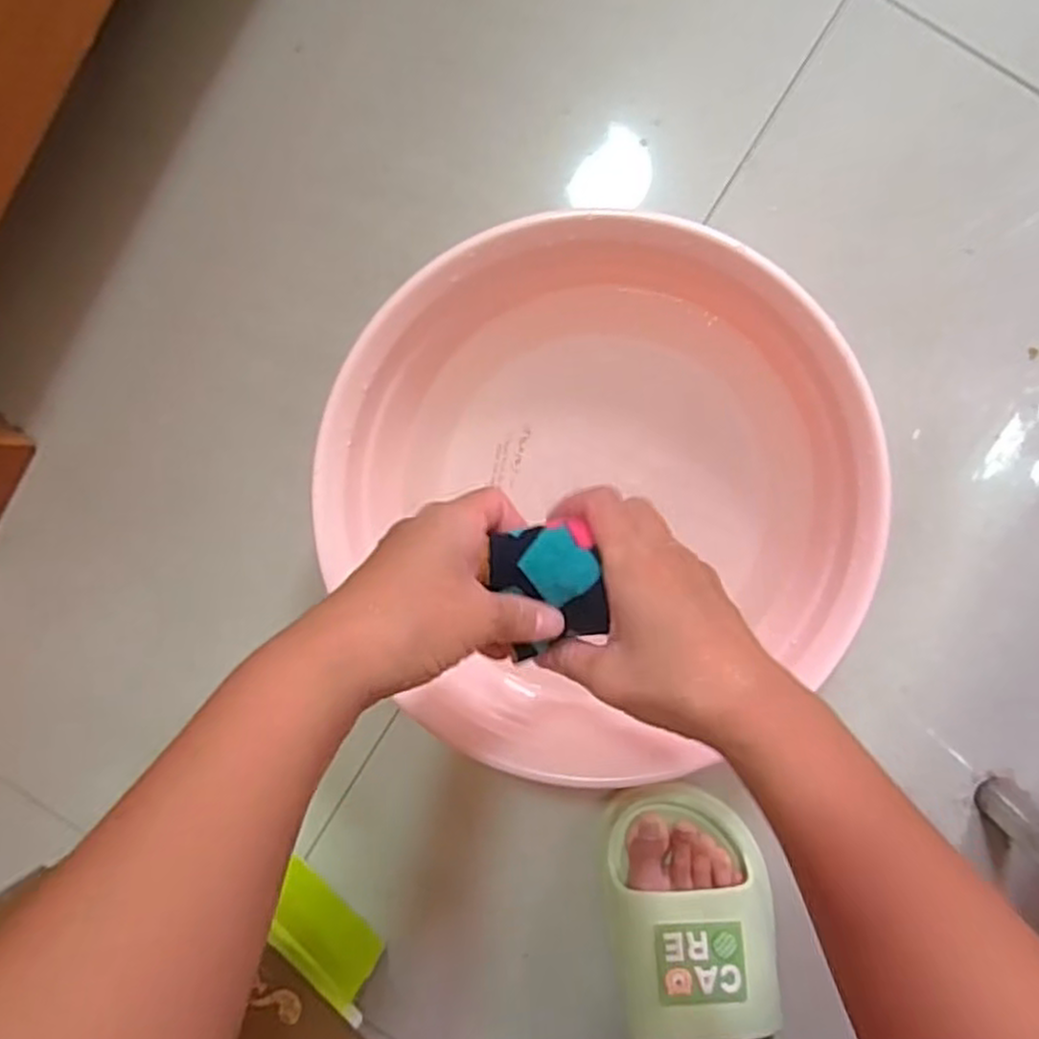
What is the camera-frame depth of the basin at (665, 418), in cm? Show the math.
Edge pixels: (311, 497), (891, 497)
Real span across the view: about 36.3 cm
Apparent span = 891 - 311 = 580 px
Focal length: about 760 px
Distance from the camera = focal length * real span / apparent span = 760 * 36.3 / 580 = 47.6 cm
